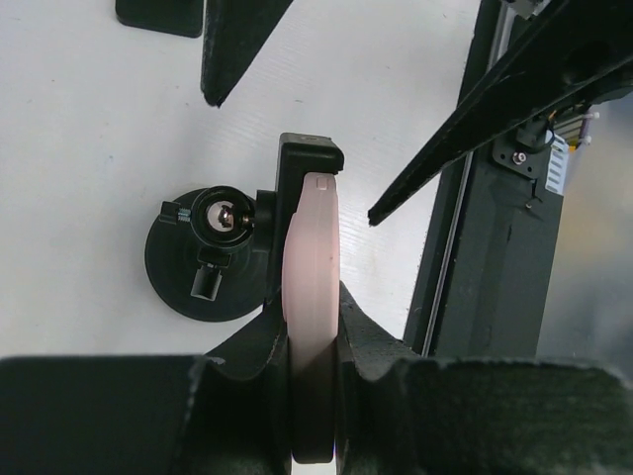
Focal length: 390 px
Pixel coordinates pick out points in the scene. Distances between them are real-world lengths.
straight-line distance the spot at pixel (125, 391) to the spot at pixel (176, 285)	30 cm
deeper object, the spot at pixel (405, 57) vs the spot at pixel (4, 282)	the spot at pixel (405, 57)
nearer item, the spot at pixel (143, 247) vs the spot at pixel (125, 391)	the spot at pixel (125, 391)
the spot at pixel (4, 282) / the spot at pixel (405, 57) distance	41 cm
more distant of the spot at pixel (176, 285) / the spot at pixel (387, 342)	the spot at pixel (176, 285)
